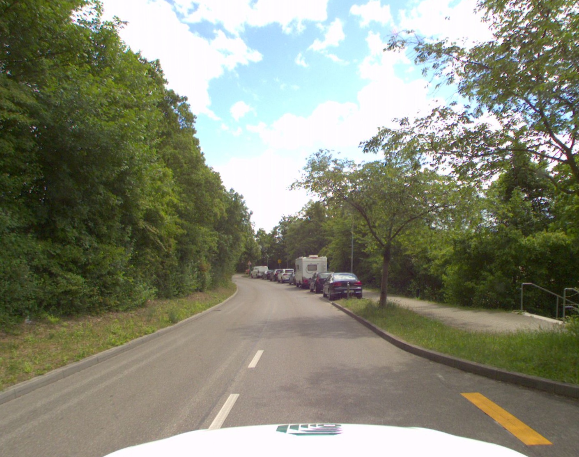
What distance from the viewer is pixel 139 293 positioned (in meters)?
13.9

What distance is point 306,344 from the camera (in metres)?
8.33

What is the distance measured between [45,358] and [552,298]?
1622 centimetres

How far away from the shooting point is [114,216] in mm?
12726

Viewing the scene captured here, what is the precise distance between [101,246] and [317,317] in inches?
281

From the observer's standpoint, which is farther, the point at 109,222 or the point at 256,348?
the point at 109,222

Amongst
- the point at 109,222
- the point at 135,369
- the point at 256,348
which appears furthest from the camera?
the point at 109,222

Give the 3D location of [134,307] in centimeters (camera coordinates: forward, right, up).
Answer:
(1326, -513, -263)

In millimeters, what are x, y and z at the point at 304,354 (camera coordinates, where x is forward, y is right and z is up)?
(7402, 305, -2383)

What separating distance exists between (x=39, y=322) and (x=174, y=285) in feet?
31.4

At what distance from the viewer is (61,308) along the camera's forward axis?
402 inches

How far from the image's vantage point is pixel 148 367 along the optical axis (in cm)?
654

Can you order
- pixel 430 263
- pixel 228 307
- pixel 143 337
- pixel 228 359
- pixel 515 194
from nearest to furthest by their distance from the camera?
pixel 228 359 < pixel 143 337 < pixel 515 194 < pixel 228 307 < pixel 430 263

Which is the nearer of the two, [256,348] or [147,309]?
[256,348]

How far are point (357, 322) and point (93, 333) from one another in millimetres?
7116

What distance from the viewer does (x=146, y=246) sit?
588 inches

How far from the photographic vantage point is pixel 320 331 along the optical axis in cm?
1031

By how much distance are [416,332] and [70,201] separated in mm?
8770

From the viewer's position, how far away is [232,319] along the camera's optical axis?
13620mm

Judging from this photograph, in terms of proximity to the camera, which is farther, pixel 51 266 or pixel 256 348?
pixel 51 266

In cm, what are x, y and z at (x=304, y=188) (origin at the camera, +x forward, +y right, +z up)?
(1189, 46, 114)

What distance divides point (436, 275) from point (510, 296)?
7.54m

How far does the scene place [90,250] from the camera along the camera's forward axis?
1082 centimetres
